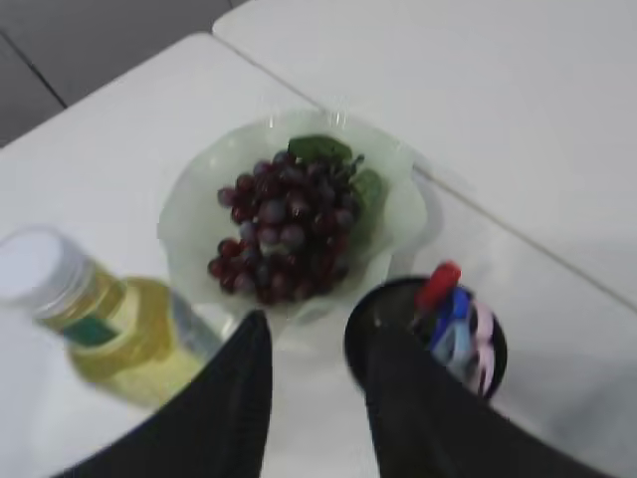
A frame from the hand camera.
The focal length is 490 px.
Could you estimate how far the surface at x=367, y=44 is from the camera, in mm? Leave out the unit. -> 596
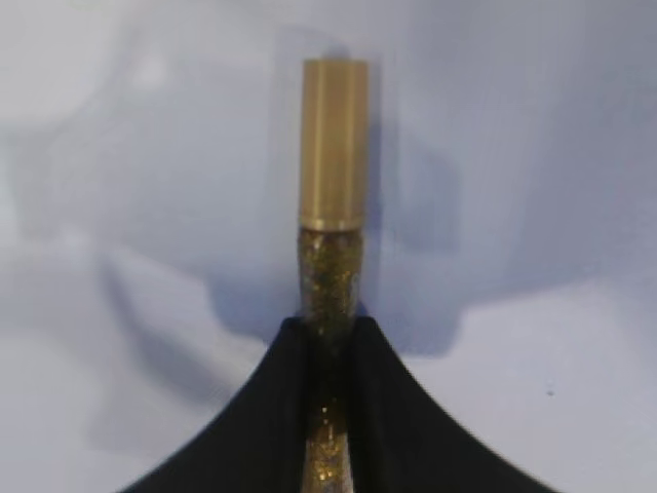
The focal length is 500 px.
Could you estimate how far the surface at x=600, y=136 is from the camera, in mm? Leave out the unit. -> 99
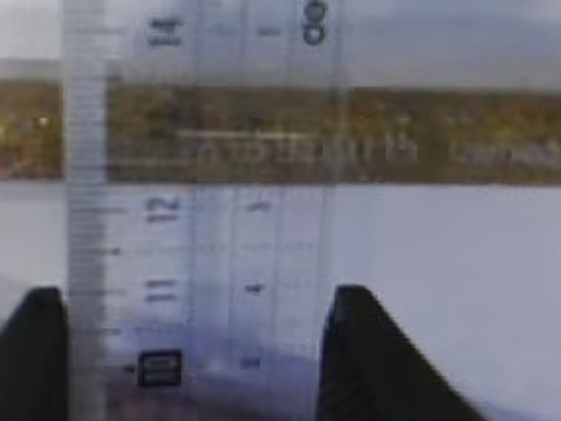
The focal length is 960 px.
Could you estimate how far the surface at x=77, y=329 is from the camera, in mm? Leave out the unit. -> 122
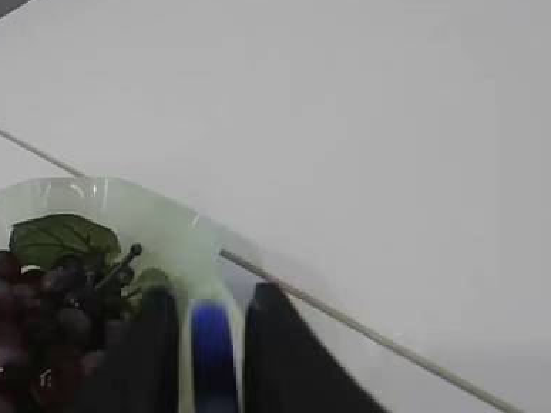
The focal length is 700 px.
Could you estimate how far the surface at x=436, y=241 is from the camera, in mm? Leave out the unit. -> 385
